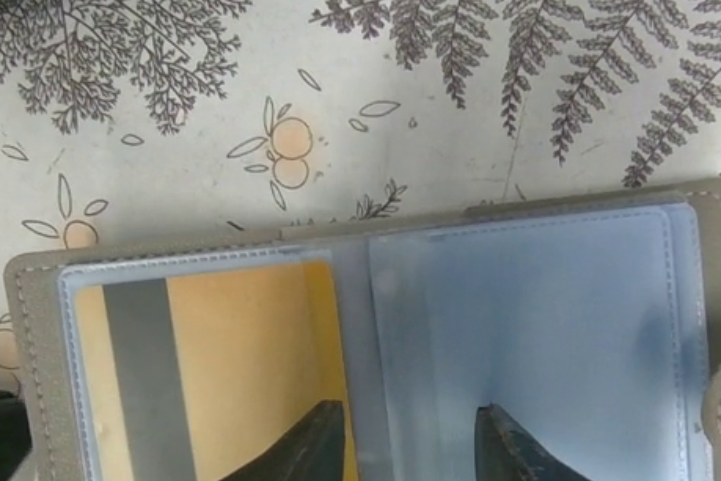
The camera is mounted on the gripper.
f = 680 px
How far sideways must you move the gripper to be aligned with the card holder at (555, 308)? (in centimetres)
3.1 centimetres right

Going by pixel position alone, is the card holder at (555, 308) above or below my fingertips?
above

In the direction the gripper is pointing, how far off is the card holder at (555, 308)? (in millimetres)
around 15 millimetres

